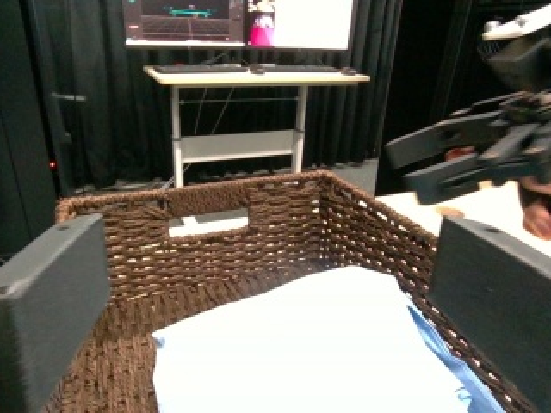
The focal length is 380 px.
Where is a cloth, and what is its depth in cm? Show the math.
Position in the image: (302, 343)
Endpoints: (157, 339), (441, 339)
Size in pixels = 441 - 157 = 284 px
Real size ≈ 20.8 cm
Depth = focal length · real size / size in pixels = 380 · 20.8 / 284 = 27.8 cm
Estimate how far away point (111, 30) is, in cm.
199.6
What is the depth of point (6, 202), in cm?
138.2
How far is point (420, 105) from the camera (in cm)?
164.9
